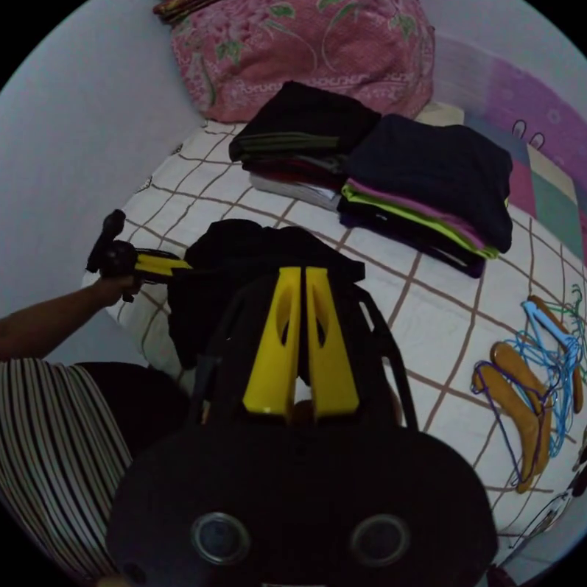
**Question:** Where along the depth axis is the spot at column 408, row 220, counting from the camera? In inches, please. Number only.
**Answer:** 19.7

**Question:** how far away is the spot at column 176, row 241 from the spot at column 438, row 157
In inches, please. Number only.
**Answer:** 38.9

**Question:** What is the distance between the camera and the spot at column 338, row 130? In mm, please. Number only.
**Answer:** 473

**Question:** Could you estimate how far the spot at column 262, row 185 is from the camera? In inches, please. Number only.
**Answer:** 30.6

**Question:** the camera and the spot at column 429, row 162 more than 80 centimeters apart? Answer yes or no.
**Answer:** no

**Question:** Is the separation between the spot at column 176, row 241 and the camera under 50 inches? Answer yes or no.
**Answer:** yes

